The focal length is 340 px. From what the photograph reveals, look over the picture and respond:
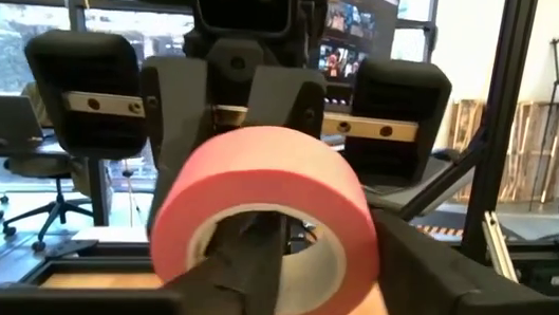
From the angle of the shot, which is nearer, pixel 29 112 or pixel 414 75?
pixel 414 75

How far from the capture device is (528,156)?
3.389 metres

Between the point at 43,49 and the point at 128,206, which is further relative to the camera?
the point at 128,206

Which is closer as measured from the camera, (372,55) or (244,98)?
(244,98)

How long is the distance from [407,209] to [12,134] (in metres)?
1.951

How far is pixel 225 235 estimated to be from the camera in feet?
0.336

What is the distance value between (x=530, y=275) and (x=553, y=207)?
359.0 cm

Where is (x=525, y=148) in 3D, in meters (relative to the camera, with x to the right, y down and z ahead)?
(2.536, -0.093, 3.389)

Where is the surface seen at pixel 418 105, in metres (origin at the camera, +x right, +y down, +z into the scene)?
(0.066, -0.025, 0.160)

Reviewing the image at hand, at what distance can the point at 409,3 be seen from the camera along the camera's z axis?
10.457ft

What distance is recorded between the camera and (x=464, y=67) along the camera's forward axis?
3.197m

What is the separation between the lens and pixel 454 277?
0.063 metres

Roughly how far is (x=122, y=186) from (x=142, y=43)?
4.131 ft

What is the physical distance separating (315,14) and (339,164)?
0.350ft

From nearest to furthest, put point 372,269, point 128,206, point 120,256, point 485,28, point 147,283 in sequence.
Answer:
point 372,269
point 147,283
point 120,256
point 128,206
point 485,28

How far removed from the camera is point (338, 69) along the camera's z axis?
44.06 inches

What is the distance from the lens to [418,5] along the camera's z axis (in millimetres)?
3180

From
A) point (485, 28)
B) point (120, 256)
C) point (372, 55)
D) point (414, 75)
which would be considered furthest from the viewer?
point (485, 28)

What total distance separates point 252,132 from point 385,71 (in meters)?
0.084

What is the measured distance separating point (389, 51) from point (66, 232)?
245.0cm

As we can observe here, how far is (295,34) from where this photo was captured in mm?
173

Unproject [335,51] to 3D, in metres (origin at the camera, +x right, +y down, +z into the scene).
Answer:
(0.179, -0.336, 1.083)

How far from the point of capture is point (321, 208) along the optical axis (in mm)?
86
